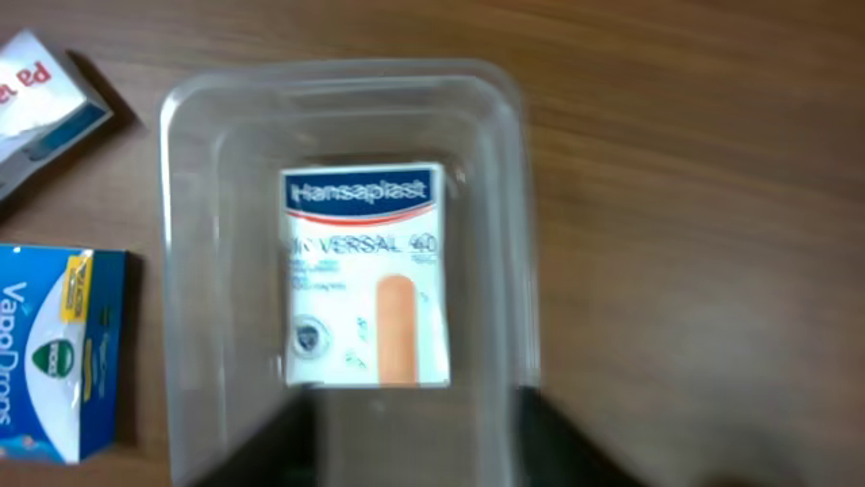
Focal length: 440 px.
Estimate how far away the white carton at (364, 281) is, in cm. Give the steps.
True size: about 10.4 cm
Endpoints: (360, 167), (368, 384)
Apparent size = sqrt((368 - 360)^2 + (384 - 167)^2) = 217 px
Depth = focal length * true size / apparent size = 440 * 10.4 / 217 = 21.1 cm
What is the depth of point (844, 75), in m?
0.270
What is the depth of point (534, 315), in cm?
26.1
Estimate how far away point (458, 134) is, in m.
0.259
